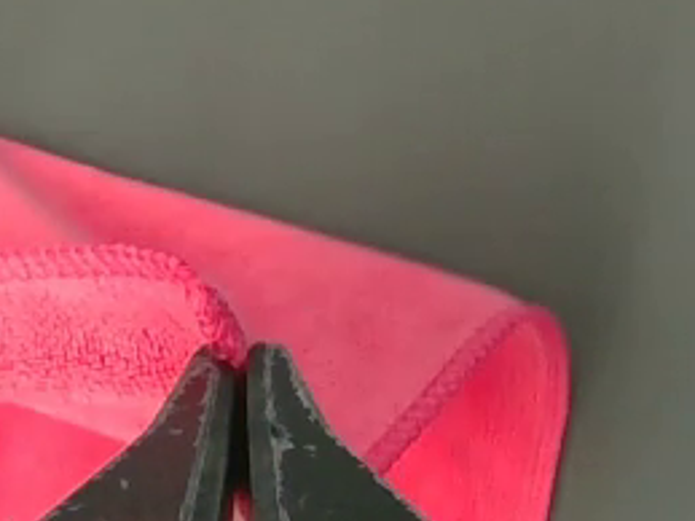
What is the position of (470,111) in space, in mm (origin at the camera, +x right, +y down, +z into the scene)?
(32, -40, 283)

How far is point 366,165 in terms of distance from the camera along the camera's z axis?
290 mm

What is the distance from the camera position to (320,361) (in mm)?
239

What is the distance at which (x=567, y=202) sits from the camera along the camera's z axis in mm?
269

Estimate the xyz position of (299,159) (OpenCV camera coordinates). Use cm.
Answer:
(-1.4, -2.9, 29.7)

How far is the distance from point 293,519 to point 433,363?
0.15m

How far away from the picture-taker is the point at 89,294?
15.6 cm

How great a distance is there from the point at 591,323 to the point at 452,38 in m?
0.09

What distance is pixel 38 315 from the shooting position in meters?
0.17

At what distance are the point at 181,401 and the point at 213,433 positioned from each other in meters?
0.01

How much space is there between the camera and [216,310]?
141 mm

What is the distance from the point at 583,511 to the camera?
0.820 feet

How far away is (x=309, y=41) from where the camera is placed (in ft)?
1.00

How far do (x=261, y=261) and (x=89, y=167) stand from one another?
2.85 inches

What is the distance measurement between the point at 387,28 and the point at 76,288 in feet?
0.54

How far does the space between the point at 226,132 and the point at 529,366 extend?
0.11 meters

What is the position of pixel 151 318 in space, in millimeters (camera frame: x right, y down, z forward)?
(-29, 8, 154)

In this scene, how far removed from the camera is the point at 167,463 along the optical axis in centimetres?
9.9
